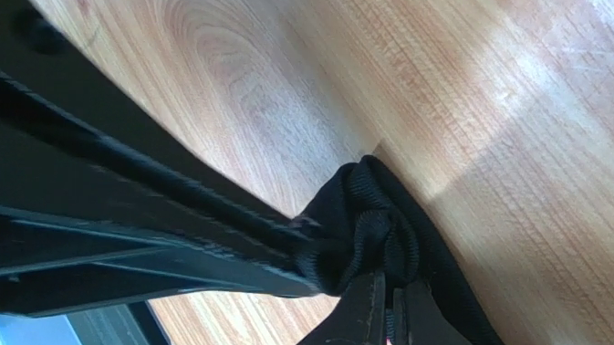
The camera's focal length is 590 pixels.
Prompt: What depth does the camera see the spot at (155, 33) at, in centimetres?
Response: 22 cm.

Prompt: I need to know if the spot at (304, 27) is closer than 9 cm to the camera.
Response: No.

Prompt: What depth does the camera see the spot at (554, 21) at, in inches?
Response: 4 in.

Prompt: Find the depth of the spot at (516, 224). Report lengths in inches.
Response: 5 in.

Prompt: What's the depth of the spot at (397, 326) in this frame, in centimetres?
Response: 11 cm.

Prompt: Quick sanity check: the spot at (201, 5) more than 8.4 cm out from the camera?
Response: Yes.

